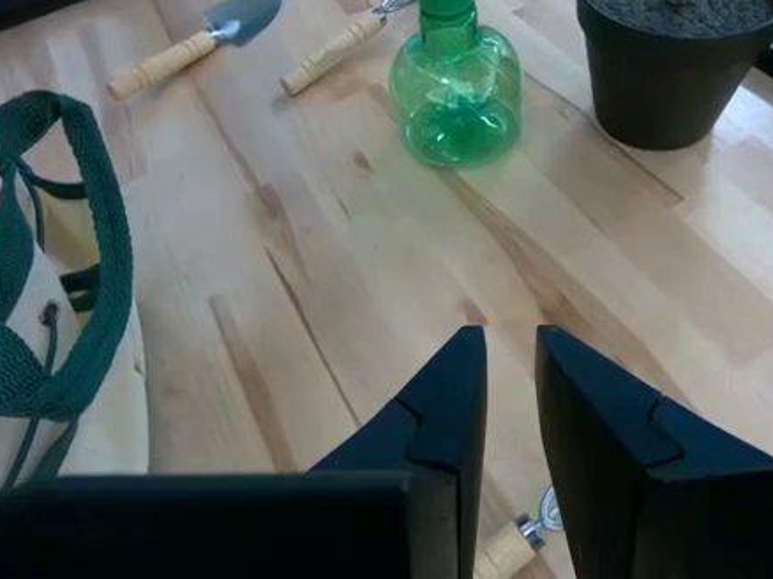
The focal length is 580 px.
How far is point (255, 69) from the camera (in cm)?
46.7
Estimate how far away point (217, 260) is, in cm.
35.8
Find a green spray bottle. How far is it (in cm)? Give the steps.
Position in the image: (456, 85)
Edge pixels: (394, 57), (514, 52)
Span in pixels = sqrt((514 - 394)^2 + (57 - 52)^2) = 120 px
Physical span: about 7.5 cm
Distance = focal length * physical span / span in pixels = 580 * 7.5 / 120 = 36.2 cm
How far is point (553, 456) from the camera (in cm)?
9.4
